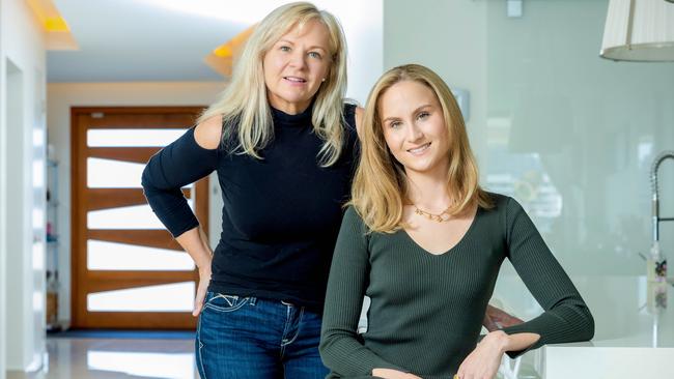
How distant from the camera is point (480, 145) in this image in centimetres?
436

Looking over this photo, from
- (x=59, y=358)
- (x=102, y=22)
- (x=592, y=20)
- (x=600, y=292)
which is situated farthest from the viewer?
(x=59, y=358)

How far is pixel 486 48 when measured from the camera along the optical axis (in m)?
4.38

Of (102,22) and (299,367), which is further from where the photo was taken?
(102,22)

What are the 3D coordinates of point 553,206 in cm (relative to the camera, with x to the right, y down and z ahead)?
(92, 7, 441)

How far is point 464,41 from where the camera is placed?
4.31 metres

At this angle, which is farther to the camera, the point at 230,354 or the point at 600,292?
the point at 600,292

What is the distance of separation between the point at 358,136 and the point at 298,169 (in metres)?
0.14

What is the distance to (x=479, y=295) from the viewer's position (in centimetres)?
171

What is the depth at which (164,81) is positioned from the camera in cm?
1045

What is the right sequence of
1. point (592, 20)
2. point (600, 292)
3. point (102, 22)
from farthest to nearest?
1. point (102, 22)
2. point (592, 20)
3. point (600, 292)

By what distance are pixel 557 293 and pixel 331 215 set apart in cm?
44

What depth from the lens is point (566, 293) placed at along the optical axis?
1.73 metres

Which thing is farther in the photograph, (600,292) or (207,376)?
(600,292)

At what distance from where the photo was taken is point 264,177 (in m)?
1.95

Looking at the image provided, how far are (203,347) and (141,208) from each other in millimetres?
9146

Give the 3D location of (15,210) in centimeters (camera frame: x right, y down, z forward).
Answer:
(-213, 14, 689)

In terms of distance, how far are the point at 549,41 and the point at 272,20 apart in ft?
8.89

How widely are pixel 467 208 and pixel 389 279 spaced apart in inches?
7.5

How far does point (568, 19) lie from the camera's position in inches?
174

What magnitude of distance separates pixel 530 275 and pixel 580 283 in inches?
60.7

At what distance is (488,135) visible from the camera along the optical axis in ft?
14.4

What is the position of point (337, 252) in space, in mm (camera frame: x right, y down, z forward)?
(1, 105, 1738)
